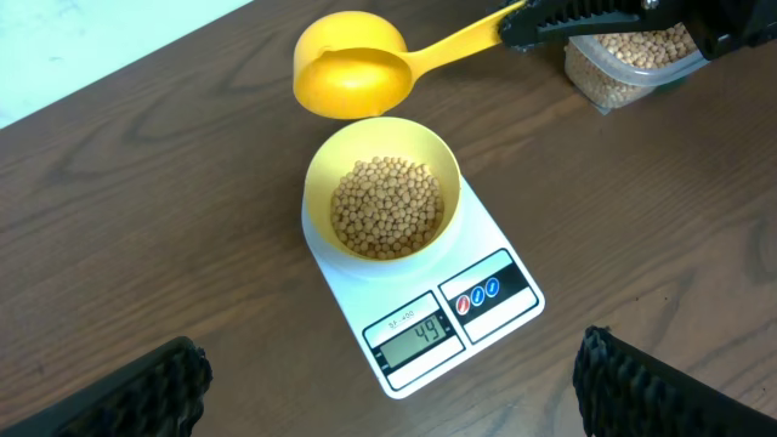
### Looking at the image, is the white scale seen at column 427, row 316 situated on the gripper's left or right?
Right

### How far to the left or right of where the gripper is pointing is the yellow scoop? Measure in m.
Left 0.018 m

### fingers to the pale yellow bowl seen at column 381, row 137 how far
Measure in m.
0.261 m

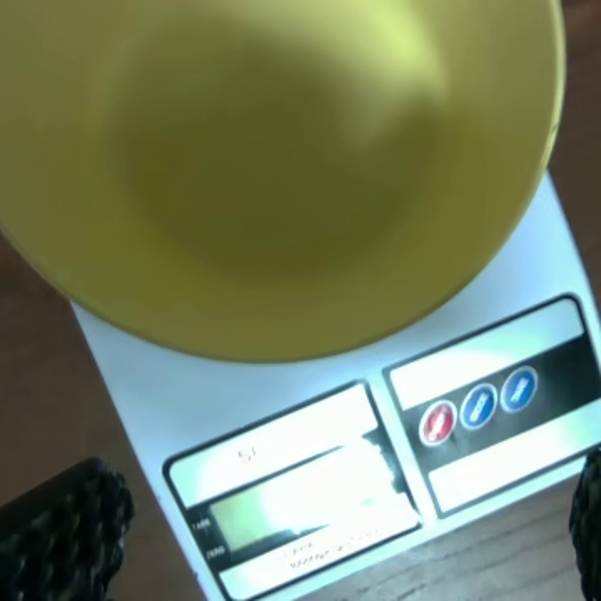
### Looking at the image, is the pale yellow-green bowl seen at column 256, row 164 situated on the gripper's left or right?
Left

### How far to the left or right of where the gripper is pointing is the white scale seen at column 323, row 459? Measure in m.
Left 0.009 m

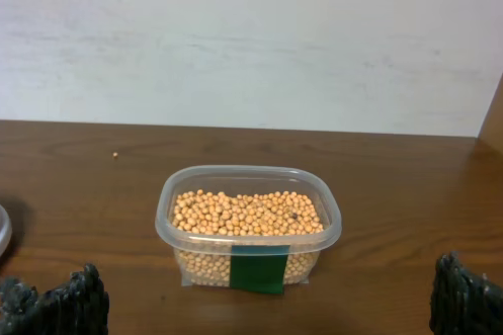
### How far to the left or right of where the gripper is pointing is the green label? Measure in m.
Left 0.004 m

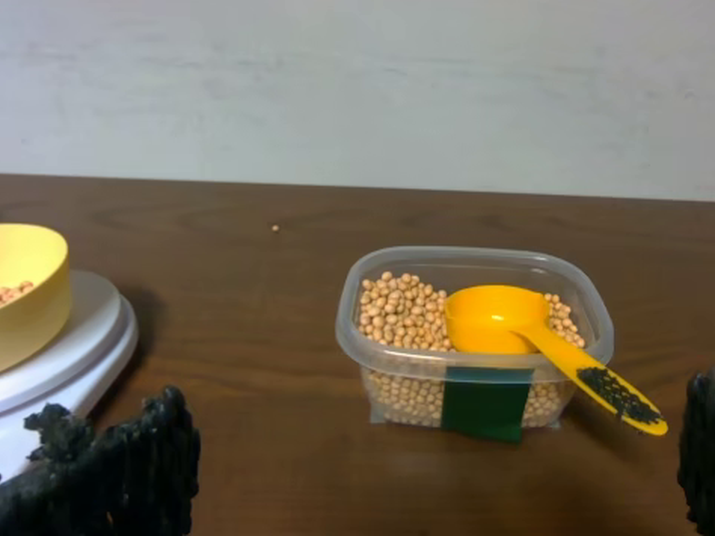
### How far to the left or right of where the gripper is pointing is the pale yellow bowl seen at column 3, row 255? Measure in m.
Left 0.285 m

